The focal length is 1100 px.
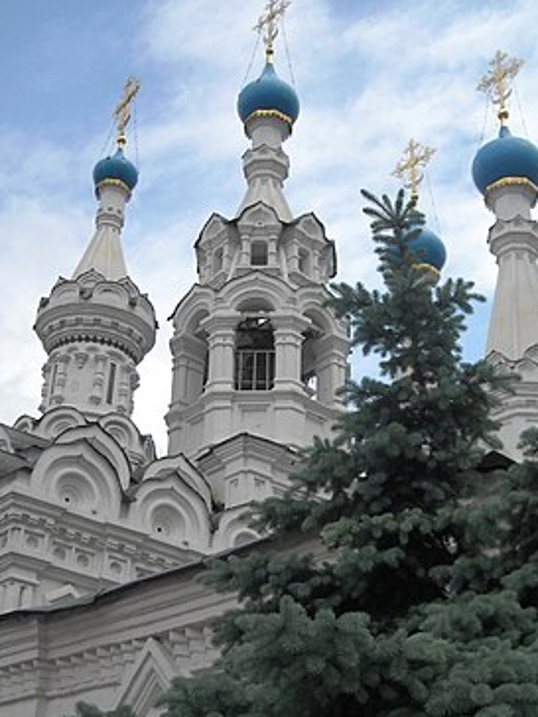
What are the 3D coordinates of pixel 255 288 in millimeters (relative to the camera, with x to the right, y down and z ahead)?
(-284, -1464, 23281)

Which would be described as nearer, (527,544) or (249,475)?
(527,544)

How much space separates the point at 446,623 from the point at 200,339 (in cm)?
1952

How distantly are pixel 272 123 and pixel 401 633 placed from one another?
2339 cm

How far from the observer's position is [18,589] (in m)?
18.1

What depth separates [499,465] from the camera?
7.57 m

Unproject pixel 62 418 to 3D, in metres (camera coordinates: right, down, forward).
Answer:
(-4.75, 1.39, 25.57)

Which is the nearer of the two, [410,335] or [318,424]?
[410,335]

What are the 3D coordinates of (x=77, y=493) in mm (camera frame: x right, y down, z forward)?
(-3427, 2428, 19894)

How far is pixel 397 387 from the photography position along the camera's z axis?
247 inches

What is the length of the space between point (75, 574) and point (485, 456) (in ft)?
42.7

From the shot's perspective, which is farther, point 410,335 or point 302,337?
point 302,337

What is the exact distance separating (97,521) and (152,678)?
9.17 metres

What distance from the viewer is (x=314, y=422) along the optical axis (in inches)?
881

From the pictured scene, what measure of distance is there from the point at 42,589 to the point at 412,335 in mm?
13424

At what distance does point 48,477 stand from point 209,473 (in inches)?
143

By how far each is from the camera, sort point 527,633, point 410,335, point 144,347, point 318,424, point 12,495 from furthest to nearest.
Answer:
point 144,347
point 318,424
point 12,495
point 410,335
point 527,633

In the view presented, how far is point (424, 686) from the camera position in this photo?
445cm

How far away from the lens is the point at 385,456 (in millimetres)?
6098

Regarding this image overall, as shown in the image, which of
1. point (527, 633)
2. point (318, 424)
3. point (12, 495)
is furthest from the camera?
point (318, 424)

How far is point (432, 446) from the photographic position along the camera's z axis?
6241 millimetres

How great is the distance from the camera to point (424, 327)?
6.41m

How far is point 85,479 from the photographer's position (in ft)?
65.4
